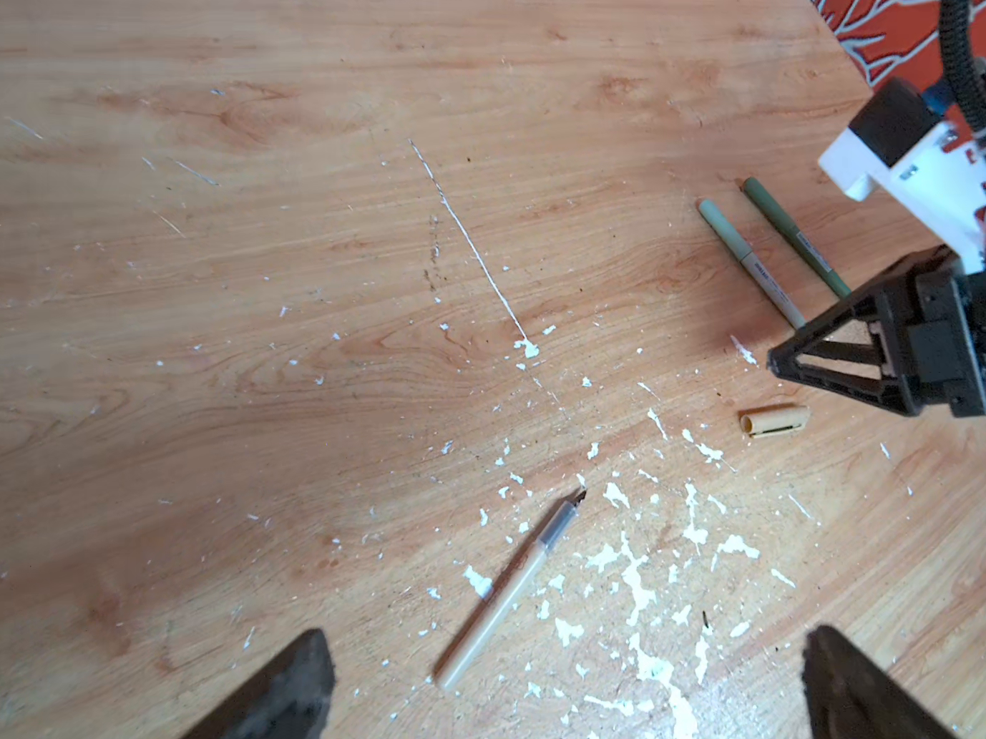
Q: Between the beige pen at x=532, y=559 and the dark green pen at x=751, y=187, which would min() with key set to pixel x return, the beige pen at x=532, y=559 or the dark green pen at x=751, y=187?
A: The beige pen
Q: If the picture stays fixed, which way must the frame move to put the dark green pen at x=751, y=187 in the centre, right or left?
A: Right
Q: For a time-of-flight sensor at the lens, would the beige pen at x=532, y=559 or the dark green pen at x=751, y=187 return its echo earlier? Answer the beige pen at x=532, y=559 or the dark green pen at x=751, y=187.
A: The beige pen
Q: In a depth map from this camera where larger values mean farther, would the beige pen at x=532, y=559 have a larger value than the dark green pen at x=751, y=187?
A: No
